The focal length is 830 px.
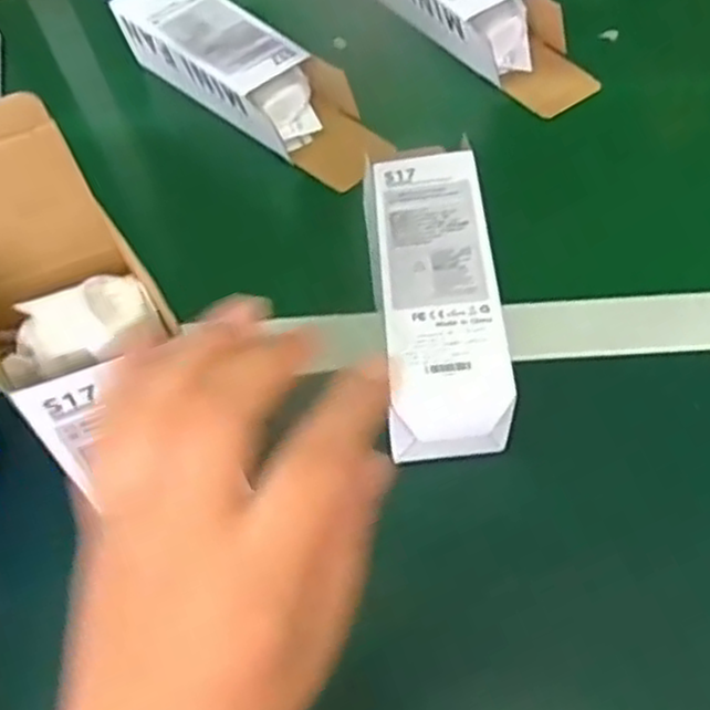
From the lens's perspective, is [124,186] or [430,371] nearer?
[430,371]

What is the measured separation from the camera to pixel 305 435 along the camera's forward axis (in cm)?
23.4

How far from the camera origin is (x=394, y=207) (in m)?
0.48

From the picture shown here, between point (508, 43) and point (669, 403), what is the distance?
302mm

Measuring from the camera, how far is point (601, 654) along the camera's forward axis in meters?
0.54

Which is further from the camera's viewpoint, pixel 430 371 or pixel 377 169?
pixel 377 169

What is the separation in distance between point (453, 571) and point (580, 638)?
0.304ft

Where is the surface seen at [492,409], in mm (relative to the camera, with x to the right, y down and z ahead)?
(69, 27, 414)

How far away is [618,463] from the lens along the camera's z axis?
546 mm

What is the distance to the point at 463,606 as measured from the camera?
0.55 meters

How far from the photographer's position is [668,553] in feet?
1.77

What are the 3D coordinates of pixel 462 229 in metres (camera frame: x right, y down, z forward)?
(0.061, -0.071, 0.465)

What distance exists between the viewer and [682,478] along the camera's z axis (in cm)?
53.4

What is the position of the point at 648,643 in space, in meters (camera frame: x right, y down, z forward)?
(0.190, 0.185, 0.538)

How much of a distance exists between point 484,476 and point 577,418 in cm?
7.3

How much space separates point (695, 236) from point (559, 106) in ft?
0.58

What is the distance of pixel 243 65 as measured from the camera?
585 mm

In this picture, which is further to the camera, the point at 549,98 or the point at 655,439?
the point at 549,98

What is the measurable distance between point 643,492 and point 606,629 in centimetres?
9.2

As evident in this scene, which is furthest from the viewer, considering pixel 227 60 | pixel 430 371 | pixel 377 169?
pixel 227 60

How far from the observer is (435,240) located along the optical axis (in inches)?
18.15

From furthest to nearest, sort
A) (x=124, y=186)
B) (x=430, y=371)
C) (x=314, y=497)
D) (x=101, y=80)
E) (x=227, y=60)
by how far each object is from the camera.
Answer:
(x=124, y=186)
(x=101, y=80)
(x=227, y=60)
(x=430, y=371)
(x=314, y=497)

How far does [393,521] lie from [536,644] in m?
0.12
